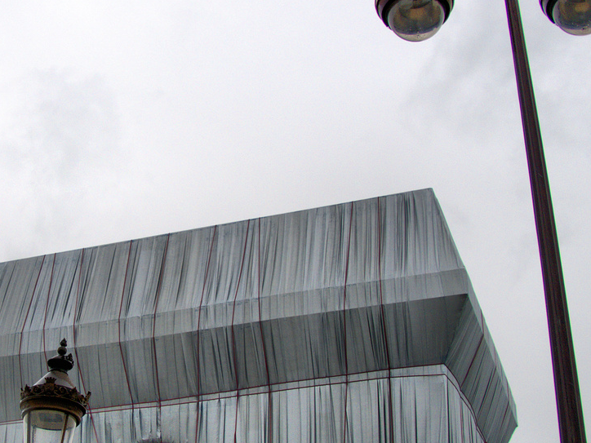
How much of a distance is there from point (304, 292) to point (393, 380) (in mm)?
1886

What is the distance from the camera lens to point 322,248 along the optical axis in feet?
55.1

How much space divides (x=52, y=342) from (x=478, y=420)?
7.15 metres

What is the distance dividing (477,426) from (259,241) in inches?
182

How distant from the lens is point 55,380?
7338 mm

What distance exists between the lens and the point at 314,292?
16235 mm

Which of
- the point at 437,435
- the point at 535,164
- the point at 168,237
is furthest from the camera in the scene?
the point at 168,237

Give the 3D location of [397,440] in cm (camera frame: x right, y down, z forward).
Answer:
(145, 315, 1535)

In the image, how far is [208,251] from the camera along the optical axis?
17.6 m

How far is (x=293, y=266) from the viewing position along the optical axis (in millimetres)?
16706

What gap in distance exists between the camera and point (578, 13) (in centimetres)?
711

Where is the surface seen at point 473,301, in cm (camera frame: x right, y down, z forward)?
(262, 118, 1588)

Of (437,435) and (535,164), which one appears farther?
(437,435)

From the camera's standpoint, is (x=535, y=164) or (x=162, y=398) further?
(x=162, y=398)

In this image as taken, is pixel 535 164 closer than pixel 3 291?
Yes

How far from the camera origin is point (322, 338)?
1600cm

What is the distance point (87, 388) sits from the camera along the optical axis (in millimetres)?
17176

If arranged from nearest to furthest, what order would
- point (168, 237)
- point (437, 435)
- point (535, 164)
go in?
point (535, 164) < point (437, 435) < point (168, 237)

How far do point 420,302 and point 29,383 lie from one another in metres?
6.58

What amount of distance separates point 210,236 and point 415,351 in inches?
165

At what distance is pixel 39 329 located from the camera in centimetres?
1760

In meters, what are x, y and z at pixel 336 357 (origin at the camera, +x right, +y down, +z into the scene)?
(0.62, 2.05, 15.98)

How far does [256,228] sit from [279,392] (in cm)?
290
